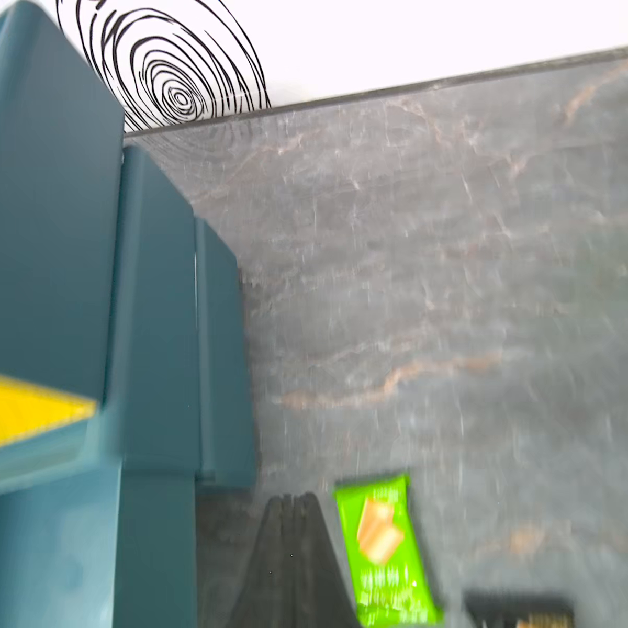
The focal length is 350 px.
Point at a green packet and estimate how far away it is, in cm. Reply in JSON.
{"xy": [382, 552], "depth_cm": 21.6}
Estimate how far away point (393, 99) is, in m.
0.383
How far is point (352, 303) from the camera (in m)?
0.306
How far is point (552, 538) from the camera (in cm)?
20.0
